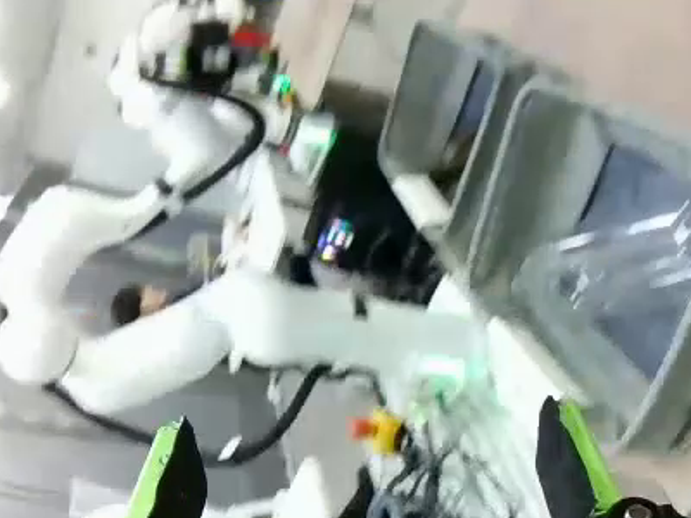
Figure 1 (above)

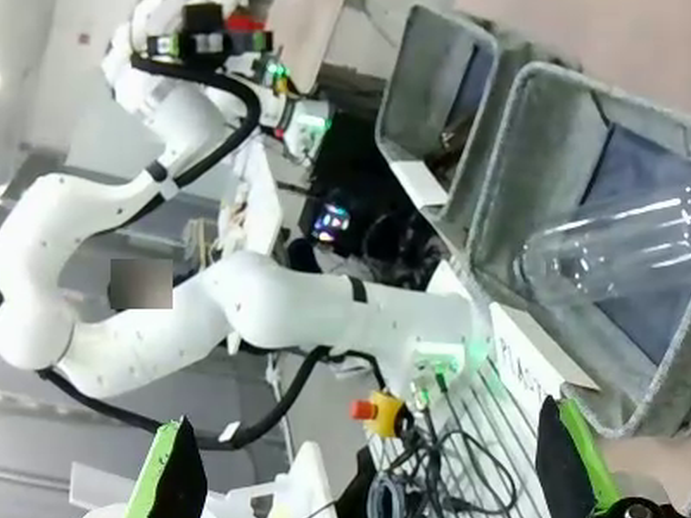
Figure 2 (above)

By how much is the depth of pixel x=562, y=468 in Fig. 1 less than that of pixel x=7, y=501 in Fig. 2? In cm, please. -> 280.9
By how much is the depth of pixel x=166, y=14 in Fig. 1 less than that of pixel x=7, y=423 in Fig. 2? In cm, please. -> 254.3
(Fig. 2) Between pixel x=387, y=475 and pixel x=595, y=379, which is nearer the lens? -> pixel x=595, y=379
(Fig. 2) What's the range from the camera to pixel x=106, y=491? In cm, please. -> 120.6
